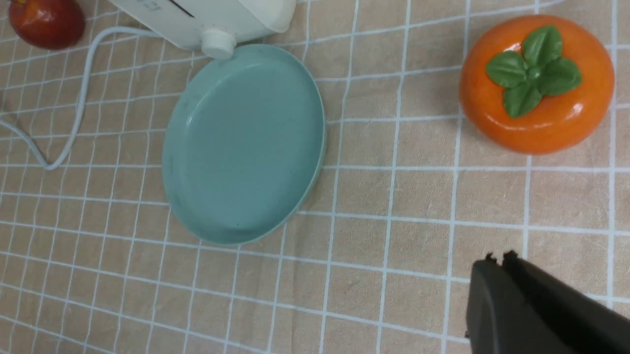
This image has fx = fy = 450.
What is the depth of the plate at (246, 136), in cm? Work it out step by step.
Physical size ≈ 18.9 cm
Edges: (243, 46), (243, 242)
Apparent size = 242 - 46 = 196 px
Depth = focal length · physical size / apparent size = 450 · 18.9 / 196 = 43.4 cm
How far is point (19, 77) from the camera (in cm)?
68.2
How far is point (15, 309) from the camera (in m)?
0.584
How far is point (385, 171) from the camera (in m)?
0.363
